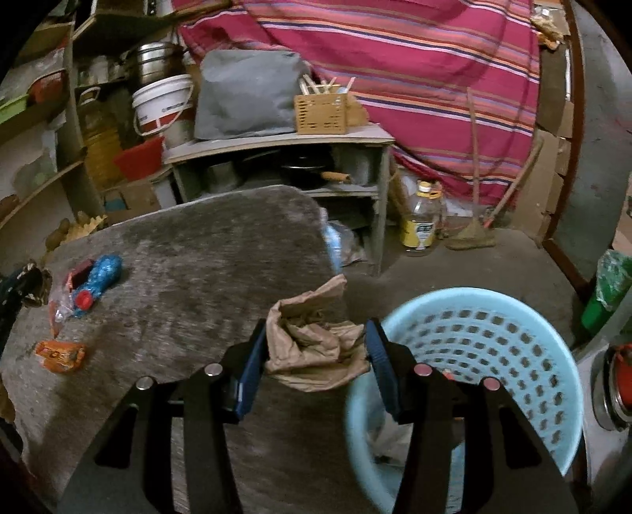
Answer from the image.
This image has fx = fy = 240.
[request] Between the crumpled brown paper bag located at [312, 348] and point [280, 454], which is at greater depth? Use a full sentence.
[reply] Ranking the crumpled brown paper bag located at [312, 348] and point [280, 454] by depth, the farther comes out as point [280, 454].
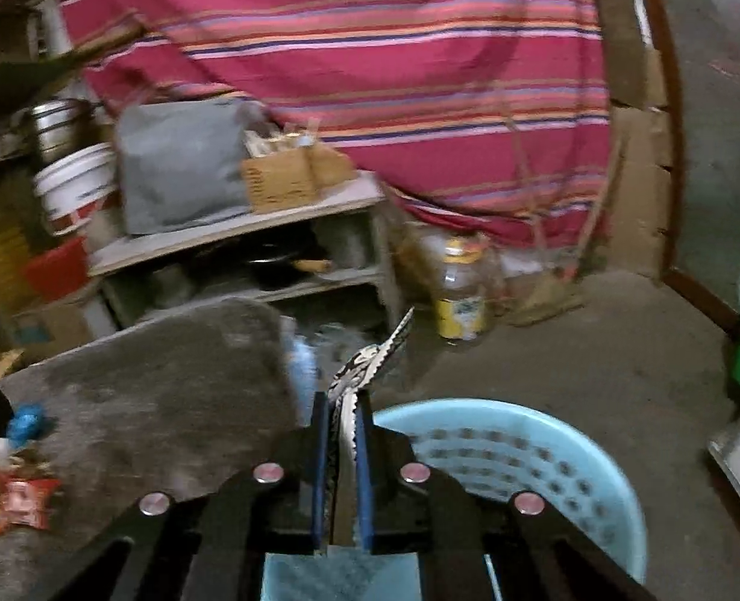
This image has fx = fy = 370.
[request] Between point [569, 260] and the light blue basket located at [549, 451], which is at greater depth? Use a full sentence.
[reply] Ranking point [569, 260] and the light blue basket located at [549, 451] by depth, the farther comes out as point [569, 260].
